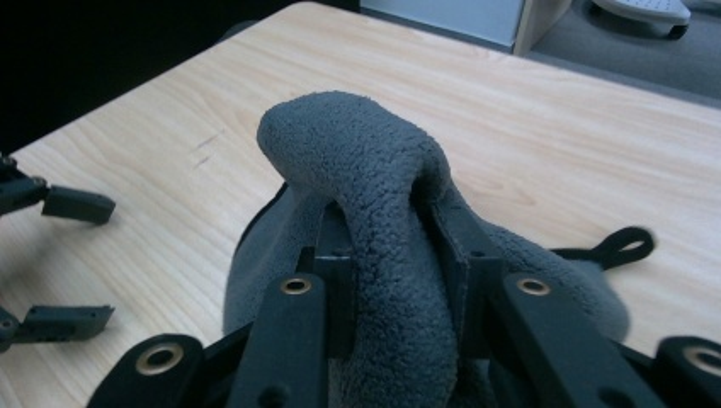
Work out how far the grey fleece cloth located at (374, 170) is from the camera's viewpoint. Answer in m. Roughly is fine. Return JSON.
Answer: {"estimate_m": 0.09}
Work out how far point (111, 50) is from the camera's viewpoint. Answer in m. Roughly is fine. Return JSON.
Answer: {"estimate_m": 1.11}
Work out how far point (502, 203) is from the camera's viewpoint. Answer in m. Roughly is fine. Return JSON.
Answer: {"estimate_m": 0.27}
